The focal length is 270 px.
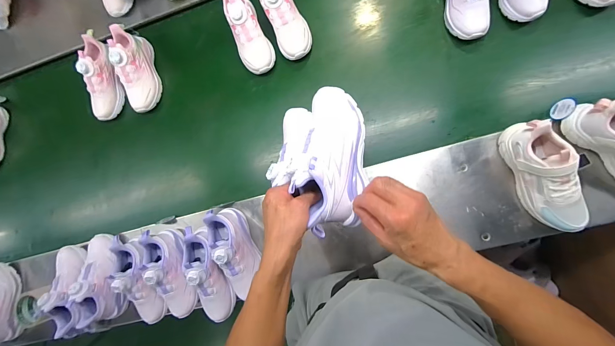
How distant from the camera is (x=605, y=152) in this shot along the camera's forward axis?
55.2 cm

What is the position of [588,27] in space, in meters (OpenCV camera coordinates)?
(0.658, -0.342, 0.643)

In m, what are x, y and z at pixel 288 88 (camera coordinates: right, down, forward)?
(-0.052, -0.233, 0.752)

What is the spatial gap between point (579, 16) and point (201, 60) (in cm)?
95.7

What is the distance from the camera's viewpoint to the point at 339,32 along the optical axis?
0.725 m

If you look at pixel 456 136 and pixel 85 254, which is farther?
pixel 85 254

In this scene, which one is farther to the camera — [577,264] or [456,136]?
[577,264]

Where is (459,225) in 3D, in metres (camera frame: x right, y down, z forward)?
(0.340, 0.118, 0.611)

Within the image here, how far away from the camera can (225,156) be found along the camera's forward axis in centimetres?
79.0

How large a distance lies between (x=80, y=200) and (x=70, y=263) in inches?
8.07

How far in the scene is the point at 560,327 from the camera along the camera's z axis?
0.293 metres

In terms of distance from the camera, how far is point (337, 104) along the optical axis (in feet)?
1.372

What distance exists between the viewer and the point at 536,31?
0.645 m

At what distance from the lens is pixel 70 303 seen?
64.3 centimetres

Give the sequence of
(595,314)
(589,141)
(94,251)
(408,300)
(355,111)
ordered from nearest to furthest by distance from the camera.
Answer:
(408,300) → (355,111) → (589,141) → (94,251) → (595,314)

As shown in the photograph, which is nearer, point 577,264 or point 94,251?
point 94,251

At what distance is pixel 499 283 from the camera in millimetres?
313

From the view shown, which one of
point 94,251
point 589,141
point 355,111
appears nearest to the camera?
point 355,111

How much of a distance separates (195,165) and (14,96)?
727mm

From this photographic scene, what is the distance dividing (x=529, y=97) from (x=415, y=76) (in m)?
0.252

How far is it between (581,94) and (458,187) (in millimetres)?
348

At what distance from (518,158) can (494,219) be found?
140 millimetres

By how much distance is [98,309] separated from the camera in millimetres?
680
